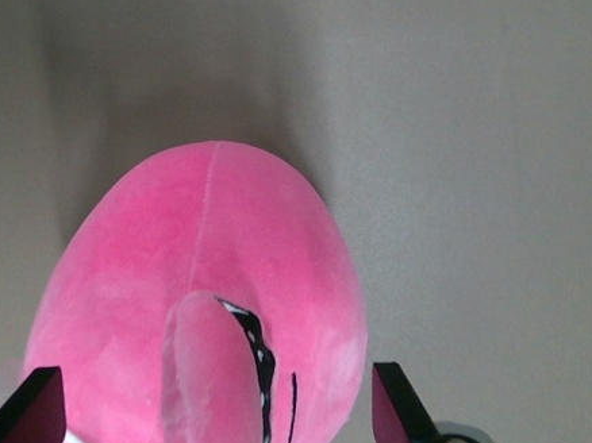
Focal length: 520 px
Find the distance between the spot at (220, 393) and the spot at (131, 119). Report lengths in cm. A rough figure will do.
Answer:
About 20 cm, straight-line.
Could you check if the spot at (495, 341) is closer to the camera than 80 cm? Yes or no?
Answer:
yes
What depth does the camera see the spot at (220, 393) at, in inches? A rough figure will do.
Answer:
6 in from the camera.
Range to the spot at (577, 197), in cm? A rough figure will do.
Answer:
Its depth is about 32 cm.
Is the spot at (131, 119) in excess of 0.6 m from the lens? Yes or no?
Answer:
no
